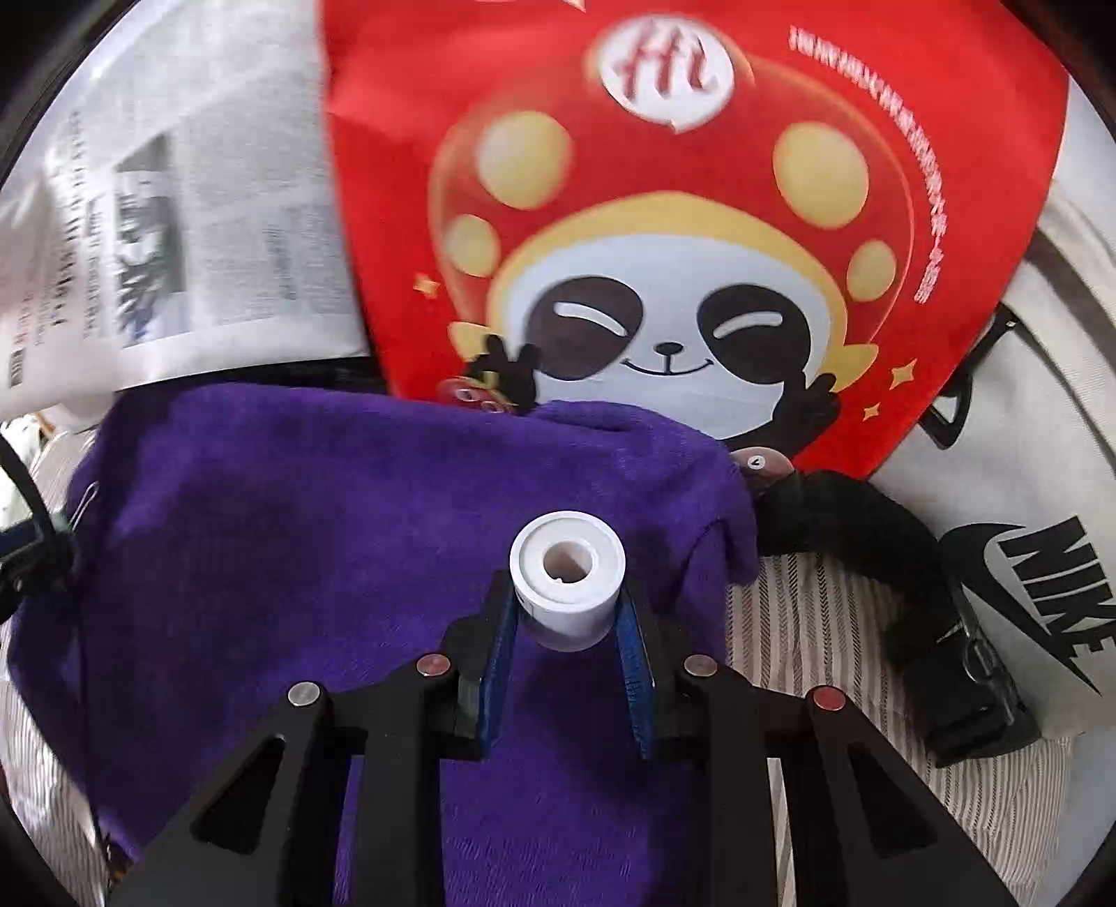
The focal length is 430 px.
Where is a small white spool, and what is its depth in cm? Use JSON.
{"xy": [567, 559], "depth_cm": 10.9}
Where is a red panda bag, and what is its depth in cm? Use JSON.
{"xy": [757, 225], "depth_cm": 9.3}
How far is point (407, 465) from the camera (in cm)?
15.9
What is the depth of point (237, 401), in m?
0.156
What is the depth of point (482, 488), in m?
0.157
